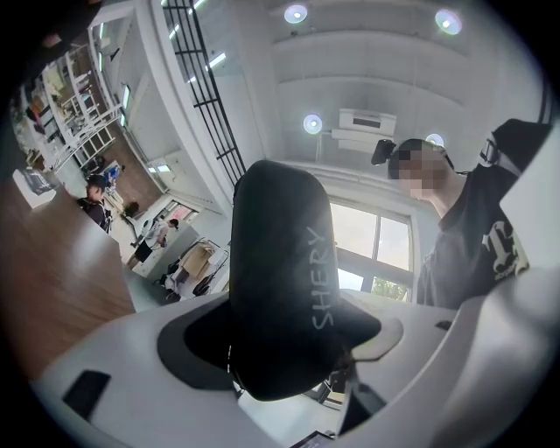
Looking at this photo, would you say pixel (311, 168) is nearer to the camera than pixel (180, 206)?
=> yes
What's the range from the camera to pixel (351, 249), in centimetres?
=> 283
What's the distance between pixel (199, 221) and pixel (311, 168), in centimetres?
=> 388
